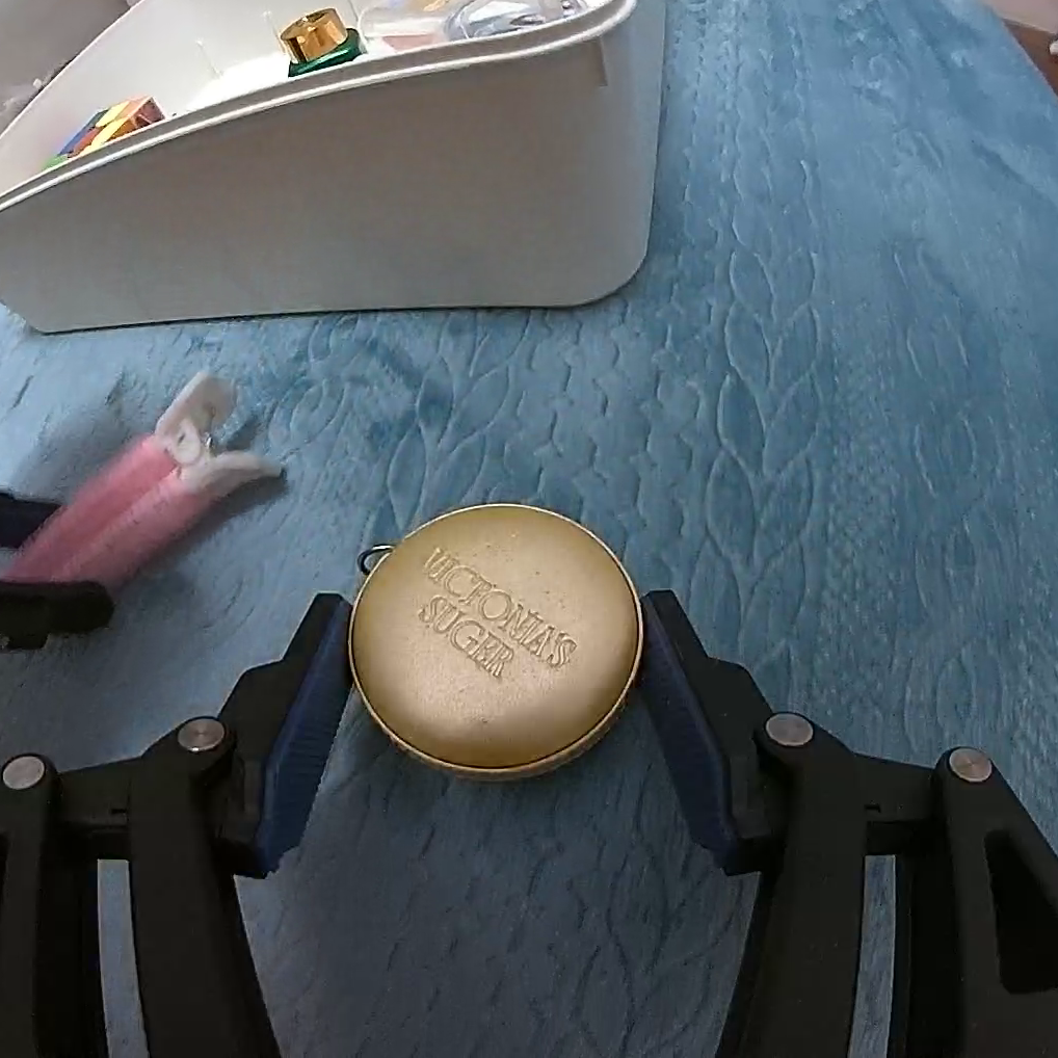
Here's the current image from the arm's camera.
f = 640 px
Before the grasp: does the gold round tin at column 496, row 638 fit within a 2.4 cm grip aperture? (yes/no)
no

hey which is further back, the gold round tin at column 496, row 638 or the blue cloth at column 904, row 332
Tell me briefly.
Probably the blue cloth.

